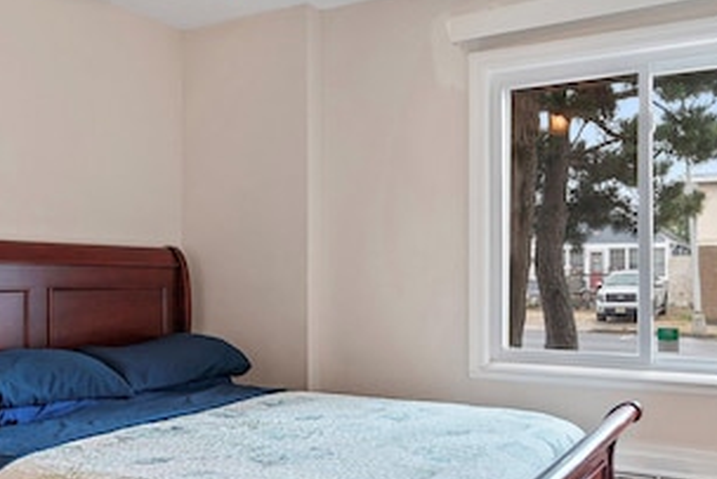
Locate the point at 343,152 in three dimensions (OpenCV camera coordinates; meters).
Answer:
(-0.06, -0.41, 3.35)

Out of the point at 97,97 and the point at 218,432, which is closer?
the point at 218,432

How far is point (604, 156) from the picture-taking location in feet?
9.33

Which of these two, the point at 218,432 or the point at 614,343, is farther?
the point at 614,343

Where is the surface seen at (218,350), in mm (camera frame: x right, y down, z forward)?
(-620, 504, 3175)

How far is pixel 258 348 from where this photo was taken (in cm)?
345

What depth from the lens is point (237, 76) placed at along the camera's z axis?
3.60 m

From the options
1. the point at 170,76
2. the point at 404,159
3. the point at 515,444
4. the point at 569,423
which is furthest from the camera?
the point at 170,76

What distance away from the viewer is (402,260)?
3152mm

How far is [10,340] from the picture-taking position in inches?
112

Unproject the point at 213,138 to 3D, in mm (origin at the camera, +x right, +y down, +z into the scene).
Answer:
(-724, -507, 3669)

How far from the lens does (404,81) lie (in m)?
3.18

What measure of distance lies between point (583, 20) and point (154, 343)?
2.23 meters

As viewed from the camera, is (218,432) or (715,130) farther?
(715,130)

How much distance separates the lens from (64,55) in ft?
10.5

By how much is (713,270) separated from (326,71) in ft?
6.41

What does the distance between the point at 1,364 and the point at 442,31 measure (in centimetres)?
215

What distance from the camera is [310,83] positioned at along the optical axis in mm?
3383

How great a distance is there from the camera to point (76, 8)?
10.7 ft

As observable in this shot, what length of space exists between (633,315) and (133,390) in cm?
200

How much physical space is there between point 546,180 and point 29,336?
7.31 ft

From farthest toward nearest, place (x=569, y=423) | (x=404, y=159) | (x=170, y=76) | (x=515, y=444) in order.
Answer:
(x=170, y=76) > (x=404, y=159) > (x=569, y=423) > (x=515, y=444)

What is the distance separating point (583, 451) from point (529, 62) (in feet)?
5.44
